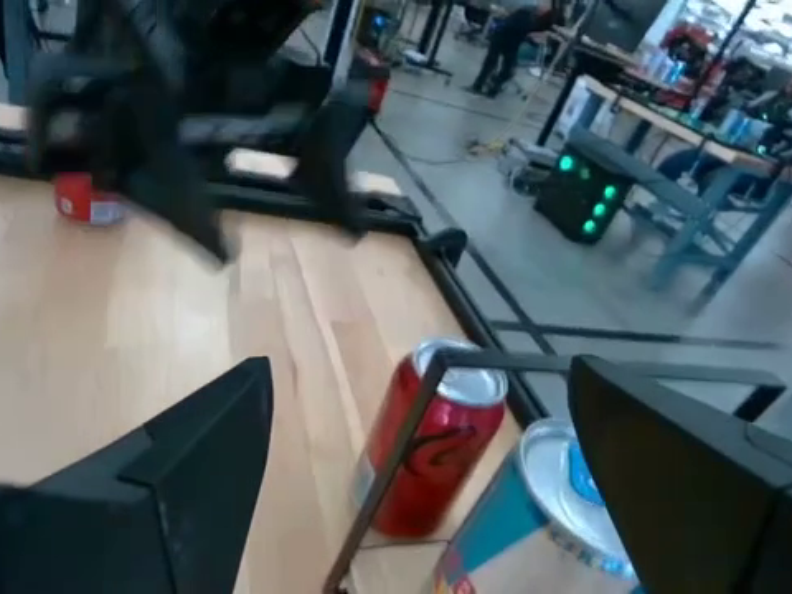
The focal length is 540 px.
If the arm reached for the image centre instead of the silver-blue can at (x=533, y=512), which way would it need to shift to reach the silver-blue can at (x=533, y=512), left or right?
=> Right
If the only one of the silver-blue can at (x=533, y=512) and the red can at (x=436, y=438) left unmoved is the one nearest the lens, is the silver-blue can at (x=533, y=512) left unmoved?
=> Yes
